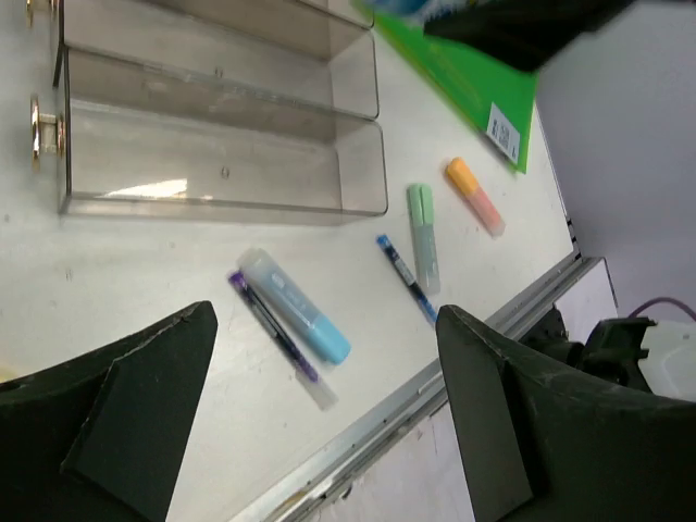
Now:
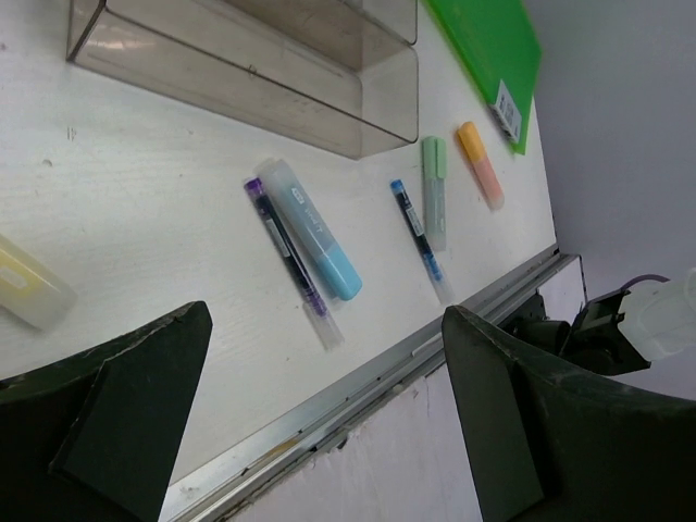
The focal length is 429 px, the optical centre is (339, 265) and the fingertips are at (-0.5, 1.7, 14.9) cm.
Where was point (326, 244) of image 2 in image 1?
[311, 317]
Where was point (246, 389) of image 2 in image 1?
[249, 458]
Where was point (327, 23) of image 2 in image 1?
[290, 117]
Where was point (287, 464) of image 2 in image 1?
[299, 514]
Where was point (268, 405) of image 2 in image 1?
[272, 467]
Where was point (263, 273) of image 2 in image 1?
[254, 353]
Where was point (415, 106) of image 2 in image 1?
[384, 177]
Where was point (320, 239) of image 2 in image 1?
[305, 314]
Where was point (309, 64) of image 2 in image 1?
[281, 149]
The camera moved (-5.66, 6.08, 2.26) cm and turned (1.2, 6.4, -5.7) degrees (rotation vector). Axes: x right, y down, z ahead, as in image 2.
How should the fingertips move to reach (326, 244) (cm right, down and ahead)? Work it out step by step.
Match in image 1: (311, 317)
Lens distortion: small
Without the rotation = (311, 317) rotated by (-1.2, -6.4, 5.7) degrees = (257, 321)
Shift in y = 321 - 244 = 77 px
Pixels from centre = 321 - 265 = 56 px
Depth = (focal length · move down - pixels from centre · move ahead) / shift = (429 · 6.08 - 56 · 2.26) / 77 = (2608.32 - 126.56) / 77 = 2481.76 / 77 = 32.2 cm
Right of the camera = (x - centre x) · depth / focal length = (326 - 339) · 32.2 / 429 = -1.0 cm
Down from the camera = (y - centre y) · depth / focal length = (244 - 265) · 32.2 / 429 = -1.6 cm
Offset = (right, down, depth) - fingertips = (-1.0, -1.6, 32.2) - (-0.5, 1.7, 14.9) = (-0.5, -3.3, 17.3) cm
Between the fingers? no
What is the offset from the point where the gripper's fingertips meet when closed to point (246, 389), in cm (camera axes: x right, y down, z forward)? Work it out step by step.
Match in image 1: (249, 458)
Lens distortion: small
Without the rotation = (249, 458) rotated by (-1.2, -6.4, 5.7) degrees = (176, 463)
Shift in y = 463 - 389 = 74 px
Pixels from centre = 463 - 265 = 198 px
Depth = (focal length · move down - pixels from centre · move ahead) / shift = (429 · 6.08 - 198 · 2.26) / 74 = (2608.32 - 447.48) / 74 = 2160.84 / 74 = 29.2 cm
Right of the camera = (x - centre x) · depth / focal length = (246 - 339) · 29.2 / 429 = -6.3 cm
Down from the camera = (y - centre y) · depth / focal length = (389 - 265) · 29.2 / 429 = 8.4 cm
Offset = (right, down, depth) - fingertips = (-6.3, 8.4, 29.2) - (-0.5, 1.7, 14.9) = (-5.8, 6.7, 14.3) cm
Between the fingers? no
